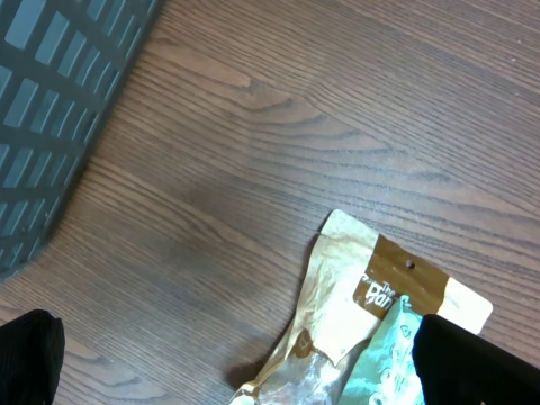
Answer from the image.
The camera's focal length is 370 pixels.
How far must I push the gripper forward so the fingertips line up with the snack bag located at (363, 271)?
Answer:
16.6 cm
Sideways move to line up with the snack bag located at (363, 271), please.
Answer:
10.5 cm to the right
